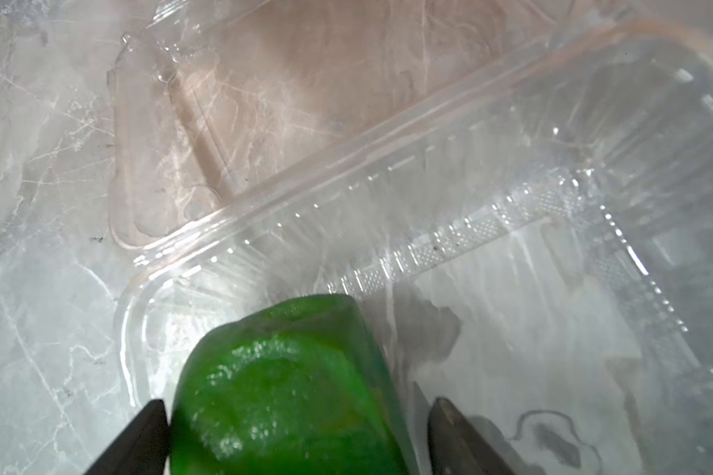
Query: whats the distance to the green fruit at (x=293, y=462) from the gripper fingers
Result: 14 millimetres.
